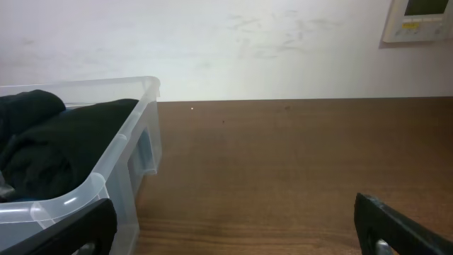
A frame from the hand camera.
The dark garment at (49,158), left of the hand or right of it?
It's left for the dark garment at (49,158).

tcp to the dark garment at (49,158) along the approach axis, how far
Estimated 9.2 centimeters.

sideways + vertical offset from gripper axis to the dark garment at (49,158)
Go 14.9 centimeters left and 3.4 centimeters down.

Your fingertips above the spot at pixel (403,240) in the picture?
Yes.

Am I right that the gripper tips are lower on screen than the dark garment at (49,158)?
Yes.

